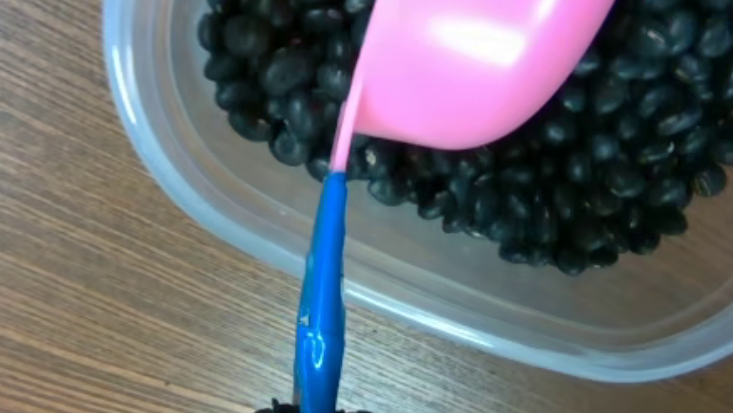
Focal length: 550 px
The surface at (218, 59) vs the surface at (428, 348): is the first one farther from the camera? No
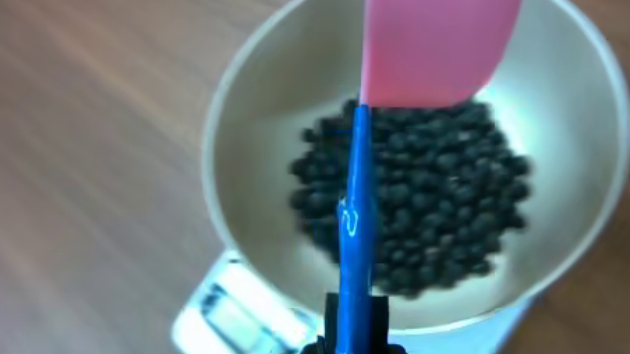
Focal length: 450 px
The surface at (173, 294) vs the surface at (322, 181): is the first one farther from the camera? Yes
